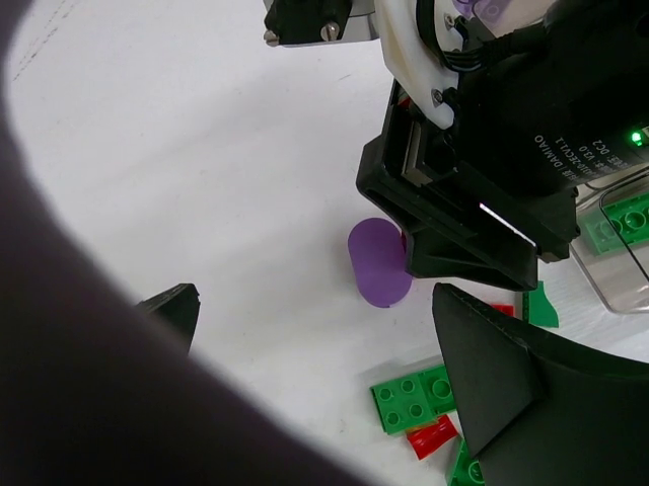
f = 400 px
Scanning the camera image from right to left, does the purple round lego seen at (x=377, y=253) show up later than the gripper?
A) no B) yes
A
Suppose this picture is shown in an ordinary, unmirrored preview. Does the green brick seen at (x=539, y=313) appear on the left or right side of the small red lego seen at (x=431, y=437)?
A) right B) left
A
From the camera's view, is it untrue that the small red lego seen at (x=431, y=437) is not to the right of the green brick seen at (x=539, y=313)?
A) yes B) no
B
